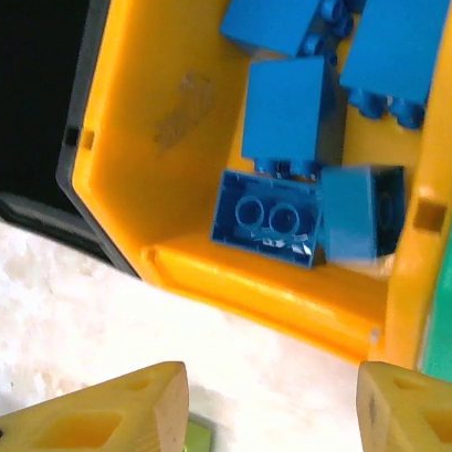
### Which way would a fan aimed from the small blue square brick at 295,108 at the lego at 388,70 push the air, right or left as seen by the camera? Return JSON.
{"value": "right"}

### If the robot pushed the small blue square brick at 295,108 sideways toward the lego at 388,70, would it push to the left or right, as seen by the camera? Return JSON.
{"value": "right"}

